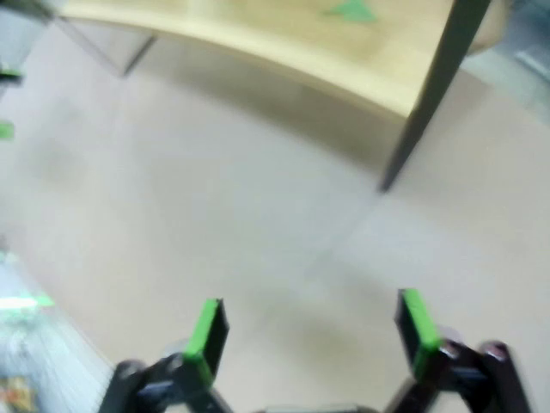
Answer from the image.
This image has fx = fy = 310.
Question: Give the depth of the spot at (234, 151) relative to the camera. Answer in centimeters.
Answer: Around 33.7 centimeters.

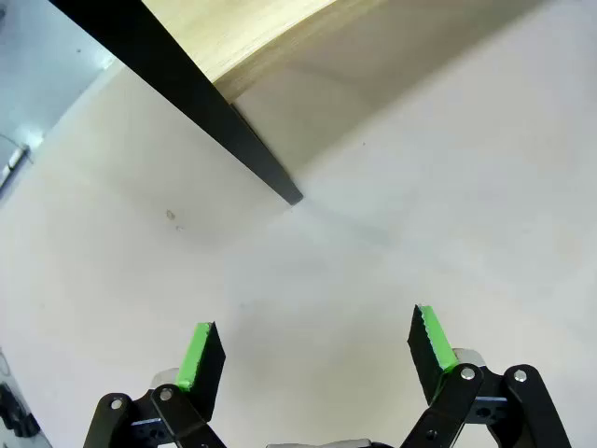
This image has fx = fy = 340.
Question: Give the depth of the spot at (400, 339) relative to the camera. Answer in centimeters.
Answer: Around 22.0 centimeters.

